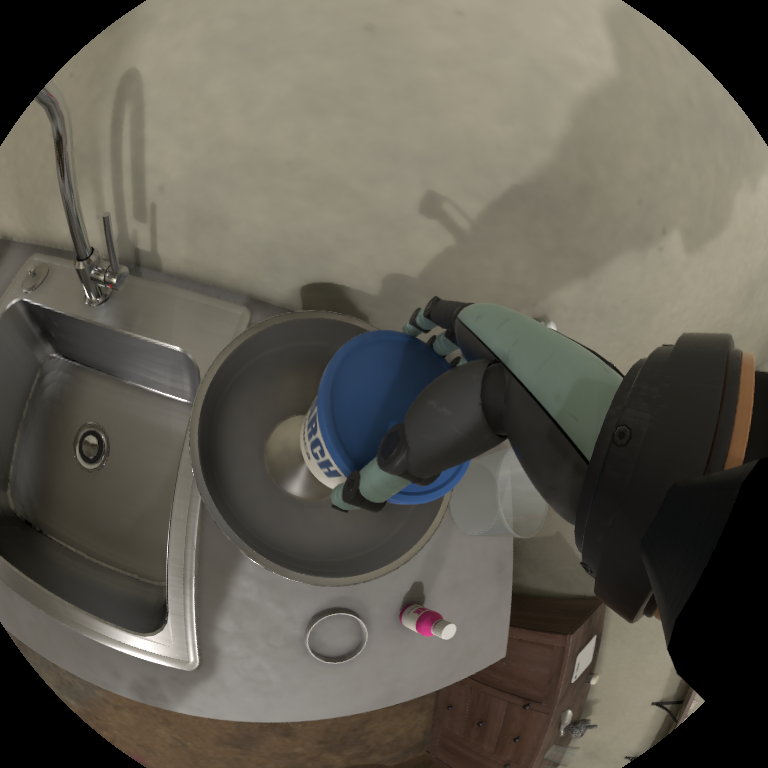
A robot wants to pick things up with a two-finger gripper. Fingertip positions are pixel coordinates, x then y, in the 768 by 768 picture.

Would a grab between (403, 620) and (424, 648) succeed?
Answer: No

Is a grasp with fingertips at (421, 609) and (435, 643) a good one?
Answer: Yes

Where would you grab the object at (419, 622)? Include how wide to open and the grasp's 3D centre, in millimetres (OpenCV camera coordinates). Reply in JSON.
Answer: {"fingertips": [[412, 639], [452, 614]], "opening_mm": 68, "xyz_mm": [64, 311, 246]}

